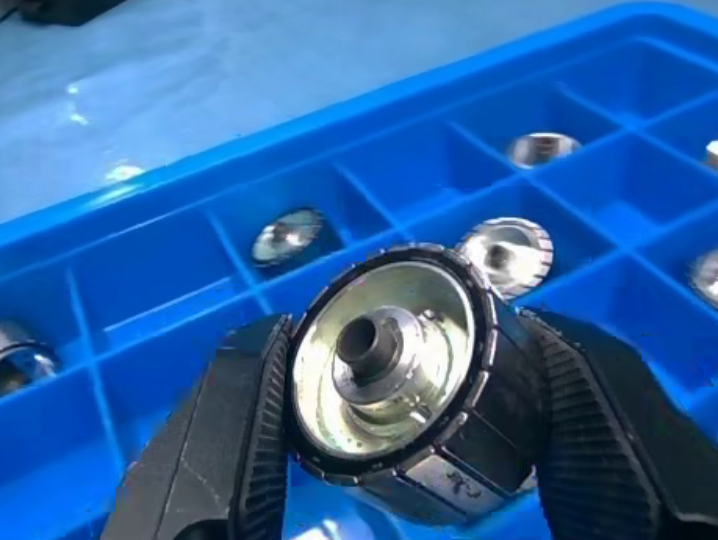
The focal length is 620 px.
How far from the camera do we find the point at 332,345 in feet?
0.304

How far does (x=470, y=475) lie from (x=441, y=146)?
18.4 cm

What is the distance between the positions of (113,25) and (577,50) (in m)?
0.377

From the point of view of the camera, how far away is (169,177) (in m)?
0.202

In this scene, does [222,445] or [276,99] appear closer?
[222,445]

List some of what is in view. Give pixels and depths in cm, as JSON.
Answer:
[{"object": "held roller", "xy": [387, 379], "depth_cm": 7.9}]

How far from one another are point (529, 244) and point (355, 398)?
0.142 m

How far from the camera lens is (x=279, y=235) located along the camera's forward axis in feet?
0.723

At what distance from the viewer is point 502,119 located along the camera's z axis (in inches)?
9.82

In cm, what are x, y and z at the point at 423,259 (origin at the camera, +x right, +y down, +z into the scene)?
(0.9, -0.2, 9.2)

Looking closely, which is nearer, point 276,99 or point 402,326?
point 402,326

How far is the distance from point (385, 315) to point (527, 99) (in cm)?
19.2

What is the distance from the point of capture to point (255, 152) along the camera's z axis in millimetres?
210

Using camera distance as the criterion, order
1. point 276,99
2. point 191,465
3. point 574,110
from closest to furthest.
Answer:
1. point 191,465
2. point 574,110
3. point 276,99

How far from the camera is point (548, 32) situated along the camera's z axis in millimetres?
243

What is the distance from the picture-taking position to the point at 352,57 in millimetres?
389

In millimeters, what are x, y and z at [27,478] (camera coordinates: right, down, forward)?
(-100, 63, 182)

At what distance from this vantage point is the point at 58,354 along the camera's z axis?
0.680 feet
